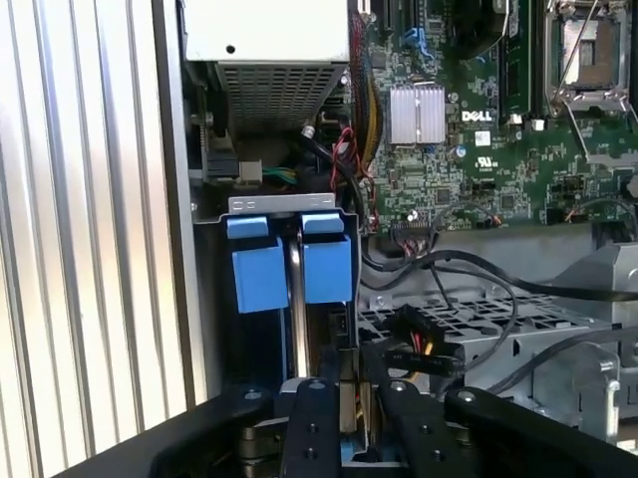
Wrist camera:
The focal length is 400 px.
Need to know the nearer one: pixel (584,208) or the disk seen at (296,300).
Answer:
disk seen at (296,300)
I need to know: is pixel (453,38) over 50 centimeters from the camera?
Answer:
no
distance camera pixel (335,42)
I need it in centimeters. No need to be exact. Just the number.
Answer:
15
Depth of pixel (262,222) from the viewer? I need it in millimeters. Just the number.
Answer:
160
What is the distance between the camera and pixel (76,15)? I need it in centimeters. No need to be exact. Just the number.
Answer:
28
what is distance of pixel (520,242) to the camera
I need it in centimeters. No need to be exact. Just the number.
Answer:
35
